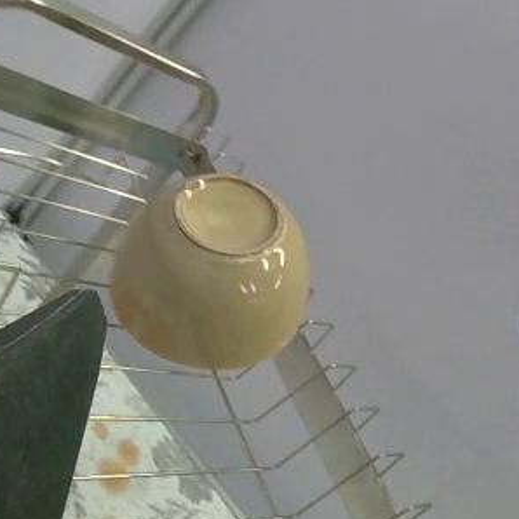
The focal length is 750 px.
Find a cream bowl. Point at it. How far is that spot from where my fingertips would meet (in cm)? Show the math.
Where the fingertips would meet: at (316, 296), depth: about 14.9 cm
Cream bowl: at (208, 288), depth: about 38.0 cm
Forward = object depth - fingertip depth = 38.0 - 14.9 = 23.1 cm
Right of the fingertips: about -5.8 cm
Down from the fingertips: about 2.5 cm
Straight-line distance = sqrt(forward^2 + right^2 + down^2) = sqrt(23.1^2 + (-5.8)^2 + 2.5^2) = 23.9 cm
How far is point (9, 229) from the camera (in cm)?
94.2
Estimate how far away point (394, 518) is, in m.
0.39
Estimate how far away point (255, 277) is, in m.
0.39
